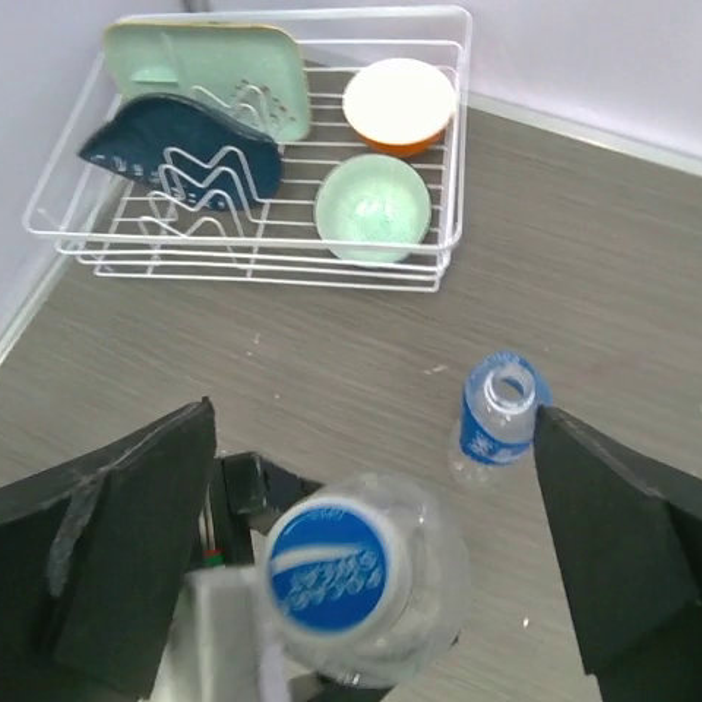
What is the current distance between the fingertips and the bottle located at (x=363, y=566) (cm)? 4.4cm
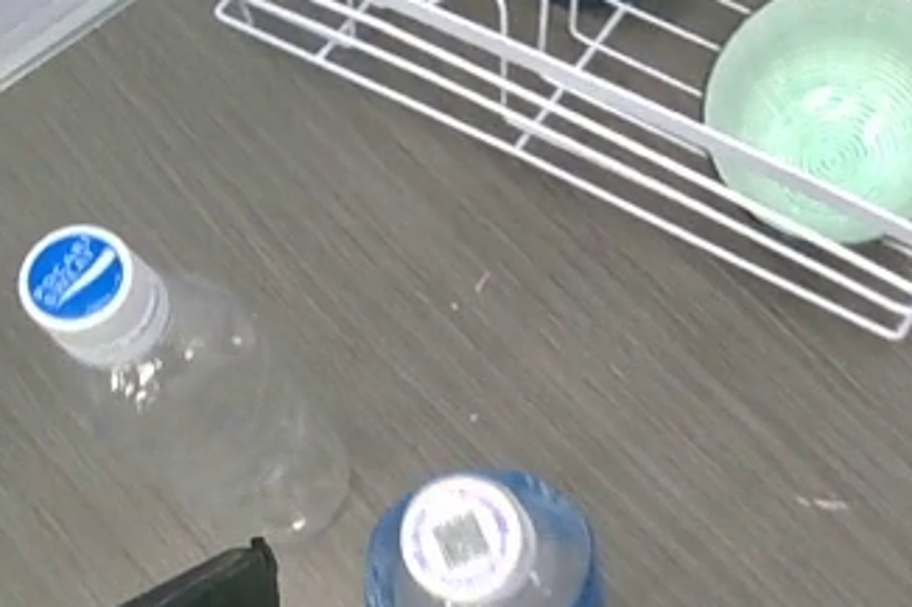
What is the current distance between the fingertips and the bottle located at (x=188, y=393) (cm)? 21.5cm
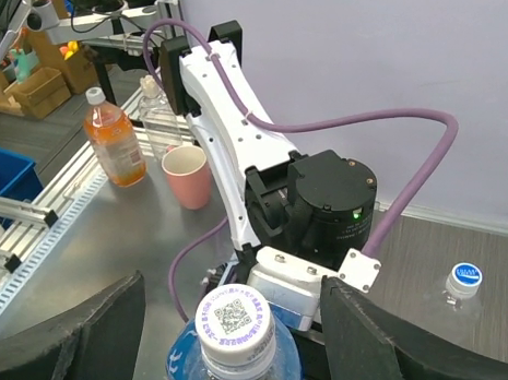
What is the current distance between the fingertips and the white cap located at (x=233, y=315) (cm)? 1.8cm
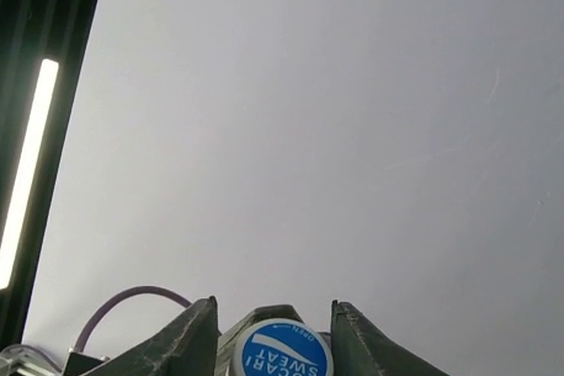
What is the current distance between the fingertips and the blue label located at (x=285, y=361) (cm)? 2.2cm
